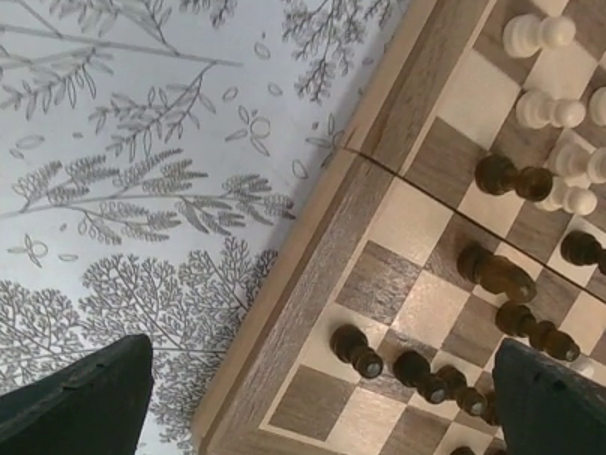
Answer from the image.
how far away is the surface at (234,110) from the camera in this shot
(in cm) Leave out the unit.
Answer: 23.7
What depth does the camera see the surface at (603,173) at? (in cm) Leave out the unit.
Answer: 23.6
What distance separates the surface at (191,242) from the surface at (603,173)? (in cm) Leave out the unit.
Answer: 17.2
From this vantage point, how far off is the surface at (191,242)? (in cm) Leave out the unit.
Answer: 24.3
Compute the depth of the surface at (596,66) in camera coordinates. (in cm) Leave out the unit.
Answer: 25.9
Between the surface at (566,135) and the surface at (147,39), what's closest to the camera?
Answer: surface at (147,39)
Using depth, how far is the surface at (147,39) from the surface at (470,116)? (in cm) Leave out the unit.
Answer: 13.0
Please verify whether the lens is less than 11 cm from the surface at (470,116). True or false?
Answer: false
